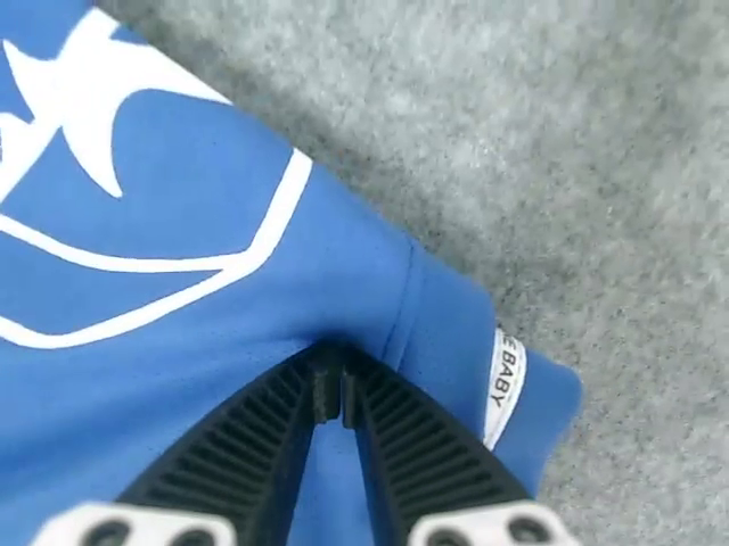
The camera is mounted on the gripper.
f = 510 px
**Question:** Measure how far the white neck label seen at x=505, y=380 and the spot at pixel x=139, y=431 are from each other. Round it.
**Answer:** A string stretched from the white neck label seen at x=505, y=380 to the spot at pixel x=139, y=431 would measure 9 cm.

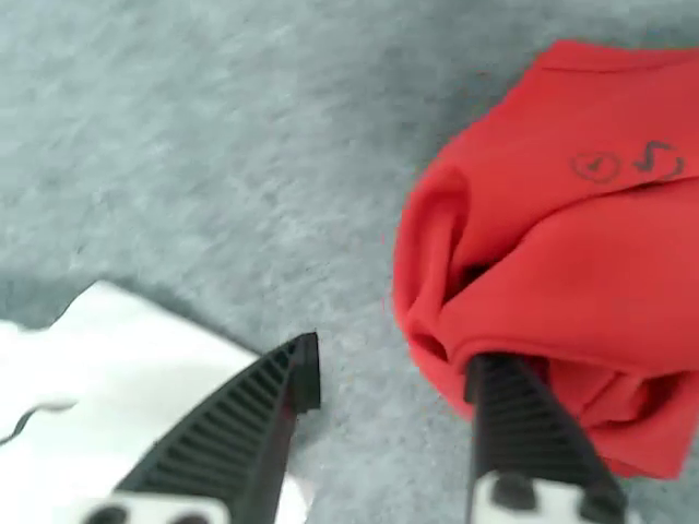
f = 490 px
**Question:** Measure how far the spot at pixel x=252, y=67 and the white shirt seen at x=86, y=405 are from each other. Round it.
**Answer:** A string stretched from the spot at pixel x=252, y=67 to the white shirt seen at x=86, y=405 would measure 17 cm.

